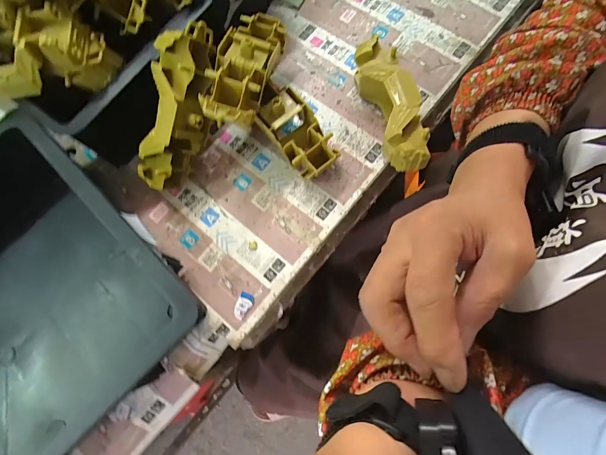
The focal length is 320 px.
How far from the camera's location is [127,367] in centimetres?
34.9

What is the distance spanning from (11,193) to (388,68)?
1.661ft

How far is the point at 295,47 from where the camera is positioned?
0.44m

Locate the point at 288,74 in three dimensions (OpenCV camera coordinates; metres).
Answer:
(-0.020, -0.206, 0.434)

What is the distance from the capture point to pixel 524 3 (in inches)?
17.44

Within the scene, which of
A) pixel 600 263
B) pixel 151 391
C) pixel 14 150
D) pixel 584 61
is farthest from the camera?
pixel 14 150

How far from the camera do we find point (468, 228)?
0.18 meters

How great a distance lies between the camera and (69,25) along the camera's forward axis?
0.997ft

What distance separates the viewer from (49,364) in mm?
366

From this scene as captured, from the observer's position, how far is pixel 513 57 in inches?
10.46

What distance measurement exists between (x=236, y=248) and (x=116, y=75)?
23.1 cm

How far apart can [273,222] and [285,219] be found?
0.01 m

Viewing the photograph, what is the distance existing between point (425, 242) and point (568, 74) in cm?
18.9

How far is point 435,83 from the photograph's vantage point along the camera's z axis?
41.2 centimetres

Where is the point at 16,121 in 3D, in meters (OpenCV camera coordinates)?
(-0.299, -0.110, 0.336)

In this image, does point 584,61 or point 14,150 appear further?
point 14,150

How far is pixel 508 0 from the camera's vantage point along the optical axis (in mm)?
432

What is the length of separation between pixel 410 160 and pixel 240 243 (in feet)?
0.72

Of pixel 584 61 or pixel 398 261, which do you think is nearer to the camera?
pixel 398 261

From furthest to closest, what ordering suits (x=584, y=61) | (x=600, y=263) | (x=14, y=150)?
(x=14, y=150) → (x=584, y=61) → (x=600, y=263)

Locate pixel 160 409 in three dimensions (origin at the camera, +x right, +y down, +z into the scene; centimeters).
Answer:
(-15.8, 20.2, 35.7)

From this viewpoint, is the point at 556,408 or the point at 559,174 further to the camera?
the point at 559,174

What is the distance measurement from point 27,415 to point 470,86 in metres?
0.56
